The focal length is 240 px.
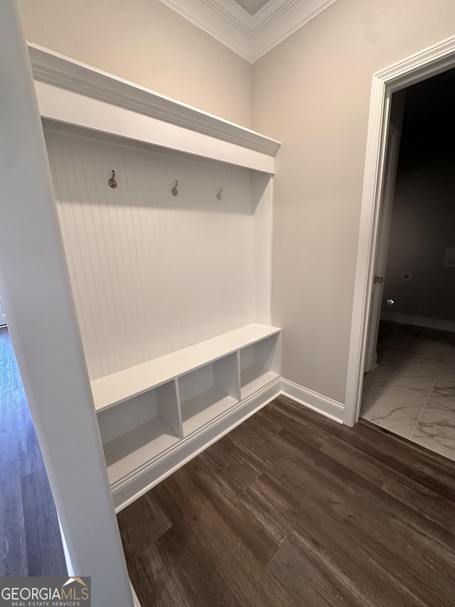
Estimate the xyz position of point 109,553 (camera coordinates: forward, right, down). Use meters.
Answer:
(0.74, -0.36, 0.77)

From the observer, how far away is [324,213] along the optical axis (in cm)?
167

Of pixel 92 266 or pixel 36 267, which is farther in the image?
pixel 92 266

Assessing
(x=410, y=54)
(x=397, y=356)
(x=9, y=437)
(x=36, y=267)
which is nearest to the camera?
(x=36, y=267)

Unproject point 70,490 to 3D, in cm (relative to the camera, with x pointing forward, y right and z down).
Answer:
(63, -42, 50)

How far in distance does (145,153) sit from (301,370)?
6.37ft

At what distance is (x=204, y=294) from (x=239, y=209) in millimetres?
775

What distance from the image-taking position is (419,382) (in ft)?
7.52

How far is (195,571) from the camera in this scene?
1.01 m

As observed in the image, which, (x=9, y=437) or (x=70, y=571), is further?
(x=9, y=437)

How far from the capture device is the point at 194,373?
6.19 ft

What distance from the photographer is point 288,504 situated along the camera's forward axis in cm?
126

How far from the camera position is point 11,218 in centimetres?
47

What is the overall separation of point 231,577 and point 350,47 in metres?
2.74

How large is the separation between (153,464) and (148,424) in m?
0.29

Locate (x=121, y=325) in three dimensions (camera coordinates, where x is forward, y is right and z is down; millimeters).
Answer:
(1447, -640, 134)

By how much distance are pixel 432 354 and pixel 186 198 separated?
3250 mm

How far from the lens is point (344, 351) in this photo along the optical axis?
1744 millimetres

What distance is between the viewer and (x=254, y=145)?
5.57ft

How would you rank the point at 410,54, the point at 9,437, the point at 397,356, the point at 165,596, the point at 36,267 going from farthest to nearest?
the point at 397,356
the point at 9,437
the point at 410,54
the point at 165,596
the point at 36,267

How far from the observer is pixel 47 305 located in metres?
0.54

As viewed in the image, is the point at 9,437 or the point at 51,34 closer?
the point at 51,34

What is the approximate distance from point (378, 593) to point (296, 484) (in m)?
0.48
